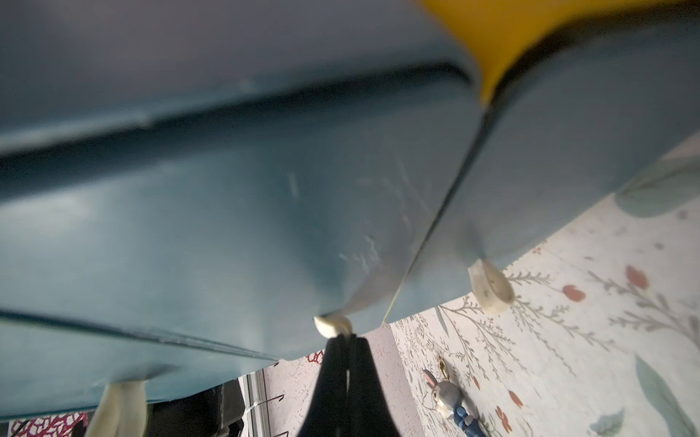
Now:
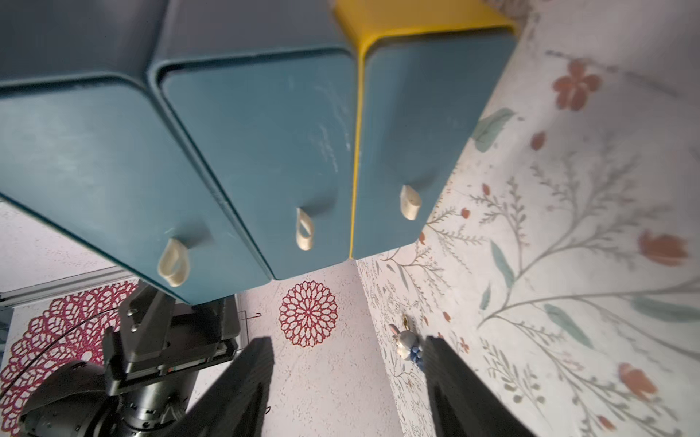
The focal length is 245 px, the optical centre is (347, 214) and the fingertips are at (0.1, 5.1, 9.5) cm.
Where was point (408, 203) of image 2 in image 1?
[489, 292]
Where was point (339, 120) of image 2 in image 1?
[405, 221]
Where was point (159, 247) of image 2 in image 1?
[94, 396]
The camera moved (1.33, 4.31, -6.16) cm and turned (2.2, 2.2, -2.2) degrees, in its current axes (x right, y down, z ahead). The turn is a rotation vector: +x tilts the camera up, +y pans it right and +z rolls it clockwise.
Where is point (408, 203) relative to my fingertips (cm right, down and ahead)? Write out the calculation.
Same point in image 1: (489, 292)
Lens distortion: small
Without the rotation = (489, 292) rotated by (-2.2, -2.2, 2.2) degrees = (475, 306)
Disparity in y = 306 - 203 = 103 px
Pixels from centre = 306 - 214 = 92 px
Depth = (focal length * move down - pixels from centre * move ahead) / disparity = (245 * 4.31 - 92 * (-6.16)) / 103 = (1055.95 - (-566.72)) / 103 = 1622.67 / 103 = 15.8 cm
Right of the camera = (x - centre x) * depth / focal length = (408 - 347) * 15.8 / 245 = 3.9 cm
Down from the camera = (y - centre y) * depth / focal length = (203 - 214) * 15.8 / 245 = -0.7 cm
From the fingertips = (right, down, depth) - fingertips = (3.9, -0.7, 15.8) - (0.1, 5.1, 9.5) = (3.8, -5.8, 6.3) cm
Between the fingers? no
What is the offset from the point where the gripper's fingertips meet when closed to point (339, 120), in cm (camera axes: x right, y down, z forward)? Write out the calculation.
Same point in image 1: (405, 221)
Lens distortion: small
Without the rotation = (405, 221) rotated by (-2.2, -2.2, 2.2) degrees = (395, 232)
Disparity in y = 232 - 120 = 112 px
Pixels from centre = 232 - 214 = 18 px
Depth = (focal length * move down - pixels from centre * move ahead) / disparity = (245 * 4.31 - 18 * (-6.16)) / 112 = (1055.95 - (-110.88)) / 112 = 1166.83 / 112 = 10.4 cm
Right of the camera ≈ -0.3 cm
Down from the camera ≈ -3.7 cm
From the fingertips = (right, down, depth) - fingertips = (-0.3, -3.7, 10.4) - (0.1, 5.1, 9.5) = (-0.4, -8.8, 0.9) cm
Between the fingers? no
